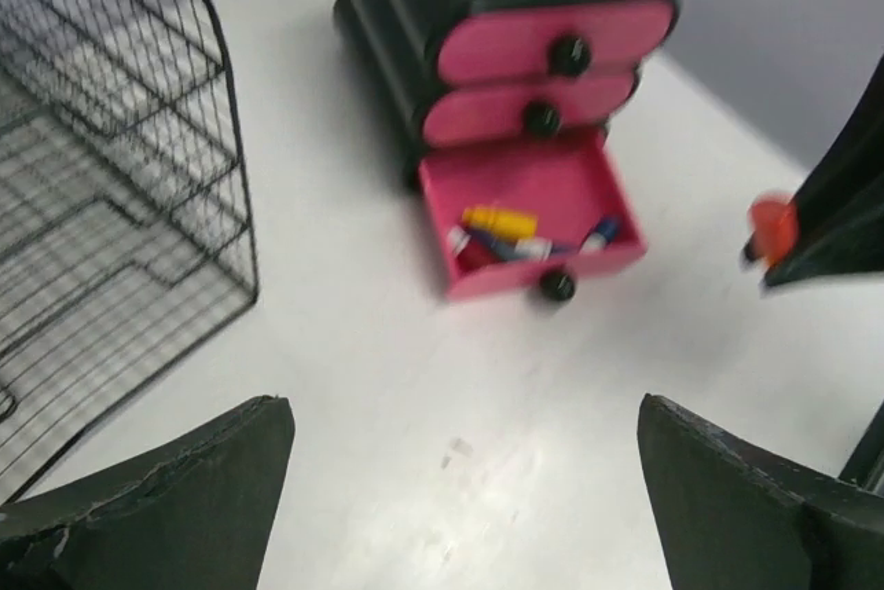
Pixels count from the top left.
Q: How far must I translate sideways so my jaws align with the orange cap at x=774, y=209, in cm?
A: Roughly 16.3 centimeters right.
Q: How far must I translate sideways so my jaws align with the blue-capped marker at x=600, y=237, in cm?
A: Roughly 11.0 centimeters right.
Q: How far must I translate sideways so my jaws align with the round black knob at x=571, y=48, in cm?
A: Roughly 6.7 centimeters right.
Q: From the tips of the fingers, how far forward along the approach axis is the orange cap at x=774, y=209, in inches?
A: 6.8 inches.
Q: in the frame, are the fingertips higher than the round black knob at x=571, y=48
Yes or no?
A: No.
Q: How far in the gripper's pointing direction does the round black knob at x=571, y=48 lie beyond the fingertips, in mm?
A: About 313 millimeters, forward only.
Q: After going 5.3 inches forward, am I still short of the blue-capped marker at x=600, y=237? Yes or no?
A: Yes
